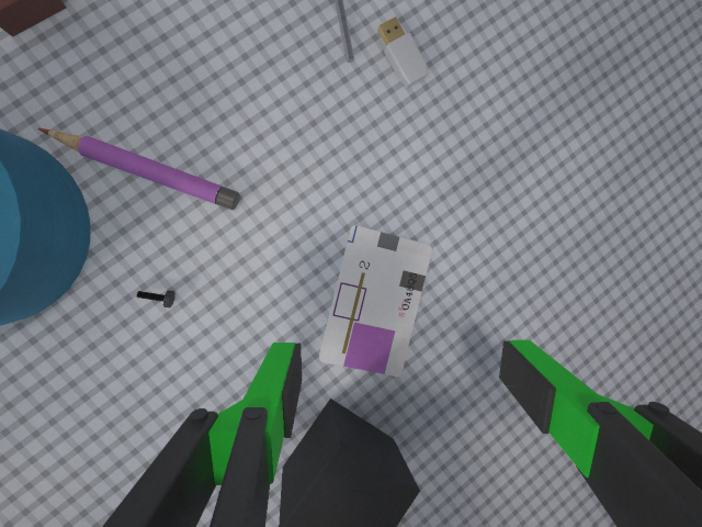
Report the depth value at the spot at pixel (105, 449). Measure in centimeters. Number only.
19.2
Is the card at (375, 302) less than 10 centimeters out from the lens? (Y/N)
N
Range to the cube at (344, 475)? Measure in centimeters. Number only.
16.2
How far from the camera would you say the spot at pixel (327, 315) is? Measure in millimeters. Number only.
208
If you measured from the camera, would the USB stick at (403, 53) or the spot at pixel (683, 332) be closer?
USB stick at (403, 53)
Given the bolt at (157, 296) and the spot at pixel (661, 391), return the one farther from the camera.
spot at pixel (661, 391)
